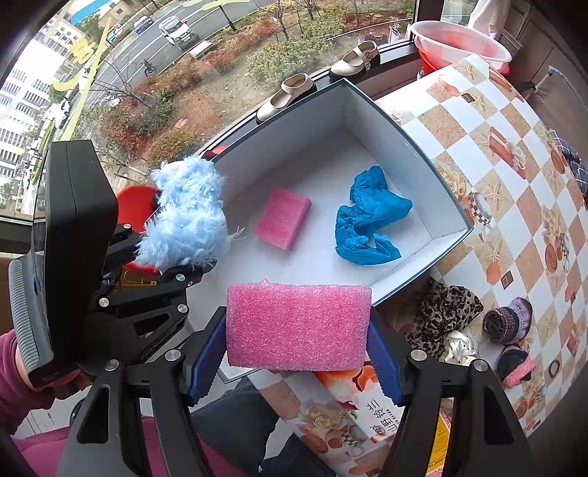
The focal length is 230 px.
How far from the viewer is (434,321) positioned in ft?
0.69

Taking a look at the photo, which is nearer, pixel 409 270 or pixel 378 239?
pixel 409 270

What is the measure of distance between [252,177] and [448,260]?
0.928ft

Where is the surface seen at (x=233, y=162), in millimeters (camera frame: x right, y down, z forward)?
(-71, -99, 232)

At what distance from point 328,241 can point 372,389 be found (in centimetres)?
18.3

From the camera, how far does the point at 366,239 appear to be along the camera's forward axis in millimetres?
227

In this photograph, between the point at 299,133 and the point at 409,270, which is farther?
the point at 299,133

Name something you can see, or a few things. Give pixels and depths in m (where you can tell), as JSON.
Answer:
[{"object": "floral printed tissue box", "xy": [375, 411], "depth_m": 0.193}, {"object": "orange-and-white checked oilcloth", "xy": [515, 176]}, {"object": "pink rectangular foam sponge", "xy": [297, 326], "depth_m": 0.102}]

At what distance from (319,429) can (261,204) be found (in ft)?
1.12

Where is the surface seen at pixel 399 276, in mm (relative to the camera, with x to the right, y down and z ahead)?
(99, 25, 201)

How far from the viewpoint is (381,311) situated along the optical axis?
264 millimetres

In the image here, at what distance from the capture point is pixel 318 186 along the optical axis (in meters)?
0.29

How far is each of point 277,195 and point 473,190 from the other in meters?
0.28

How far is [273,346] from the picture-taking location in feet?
0.33

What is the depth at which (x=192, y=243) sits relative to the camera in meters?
0.16

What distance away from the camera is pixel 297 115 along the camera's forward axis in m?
0.21

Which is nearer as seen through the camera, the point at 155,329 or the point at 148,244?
the point at 155,329

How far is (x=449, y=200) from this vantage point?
17.2 centimetres
